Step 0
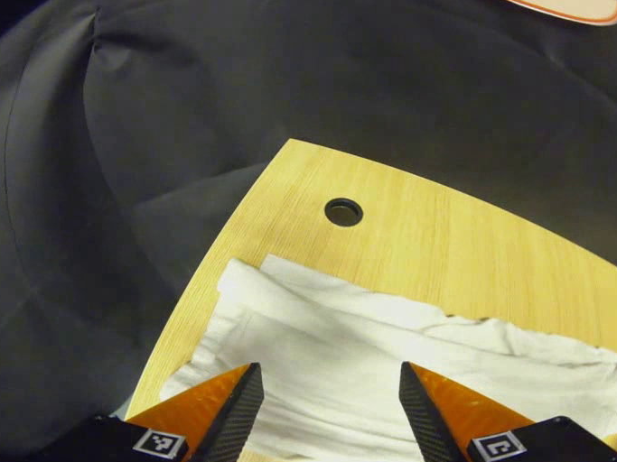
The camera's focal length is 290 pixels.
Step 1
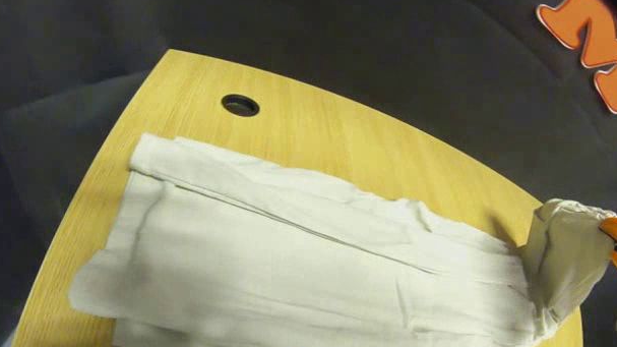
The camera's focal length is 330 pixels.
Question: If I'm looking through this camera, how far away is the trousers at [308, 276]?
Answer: 28.3 cm.

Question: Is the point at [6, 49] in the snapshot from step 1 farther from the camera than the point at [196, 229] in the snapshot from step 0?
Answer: Nope.

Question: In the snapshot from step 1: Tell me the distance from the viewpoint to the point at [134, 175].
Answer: 28.1 cm.

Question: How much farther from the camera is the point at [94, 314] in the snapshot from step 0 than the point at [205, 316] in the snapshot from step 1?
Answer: 21.3 cm.

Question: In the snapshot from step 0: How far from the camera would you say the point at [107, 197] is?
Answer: 37.2 cm.

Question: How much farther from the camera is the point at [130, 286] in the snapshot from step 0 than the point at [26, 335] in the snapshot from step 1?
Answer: 36.1 cm.

